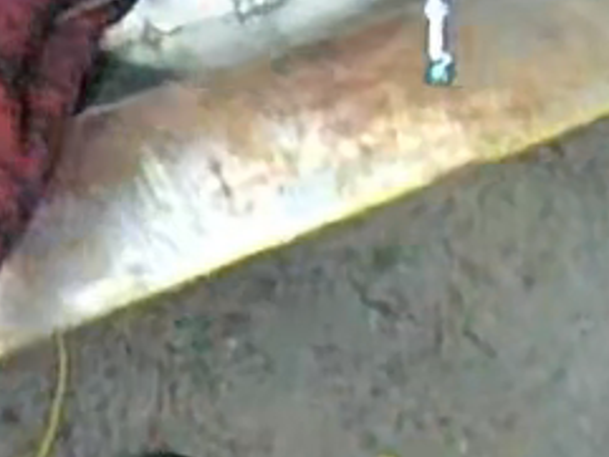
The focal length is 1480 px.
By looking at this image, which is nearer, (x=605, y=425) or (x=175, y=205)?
(x=175, y=205)

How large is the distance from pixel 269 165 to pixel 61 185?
8.3cm

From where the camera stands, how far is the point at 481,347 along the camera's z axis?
1.319 metres

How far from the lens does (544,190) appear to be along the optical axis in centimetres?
131.6

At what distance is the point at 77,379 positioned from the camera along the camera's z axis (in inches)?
51.80

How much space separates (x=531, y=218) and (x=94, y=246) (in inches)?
31.08

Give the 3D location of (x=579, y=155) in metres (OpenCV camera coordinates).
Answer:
(0.237, -0.064, 1.306)

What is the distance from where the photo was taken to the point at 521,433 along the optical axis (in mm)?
1323

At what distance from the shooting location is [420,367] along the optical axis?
1326 mm

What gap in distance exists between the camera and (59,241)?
57.7 centimetres

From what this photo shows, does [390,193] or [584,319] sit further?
[584,319]

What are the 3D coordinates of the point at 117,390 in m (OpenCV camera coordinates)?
(-0.168, 0.145, 1.321)

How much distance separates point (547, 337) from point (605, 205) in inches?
4.91

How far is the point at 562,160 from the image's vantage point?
131.3cm

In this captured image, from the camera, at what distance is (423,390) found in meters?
1.327

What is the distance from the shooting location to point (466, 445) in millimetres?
1327

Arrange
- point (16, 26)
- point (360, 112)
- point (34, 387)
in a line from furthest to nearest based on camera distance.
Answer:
point (34, 387), point (360, 112), point (16, 26)

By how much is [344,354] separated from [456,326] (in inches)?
3.94

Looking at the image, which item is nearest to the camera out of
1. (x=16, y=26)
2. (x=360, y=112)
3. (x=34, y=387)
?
(x=16, y=26)

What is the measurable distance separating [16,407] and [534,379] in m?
0.455

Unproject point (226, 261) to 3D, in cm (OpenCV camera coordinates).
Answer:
(-3.0, 1.3, 57.2)

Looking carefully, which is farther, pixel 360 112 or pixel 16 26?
pixel 360 112

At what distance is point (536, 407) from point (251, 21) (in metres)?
0.922
